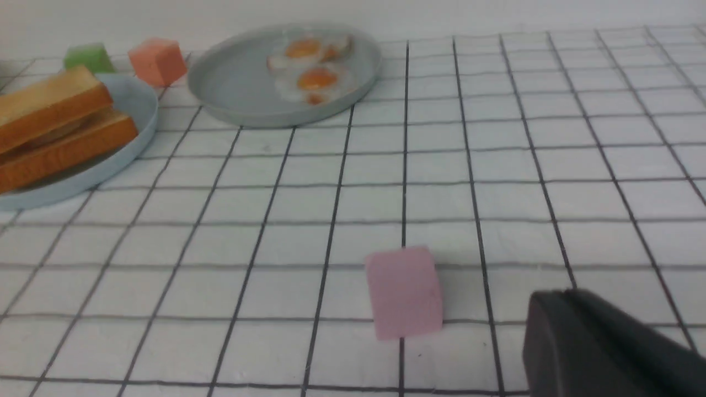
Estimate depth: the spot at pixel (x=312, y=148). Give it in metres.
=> 0.409 m, roughly.
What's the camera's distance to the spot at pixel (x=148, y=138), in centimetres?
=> Around 42.5 cm.
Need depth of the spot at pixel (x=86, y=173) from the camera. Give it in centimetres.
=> Maybe 37.7 cm.
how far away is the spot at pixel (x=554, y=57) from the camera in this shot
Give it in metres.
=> About 0.486 m.
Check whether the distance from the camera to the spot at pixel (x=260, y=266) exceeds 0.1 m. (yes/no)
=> Yes
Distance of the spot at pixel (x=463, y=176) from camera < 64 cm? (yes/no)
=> Yes
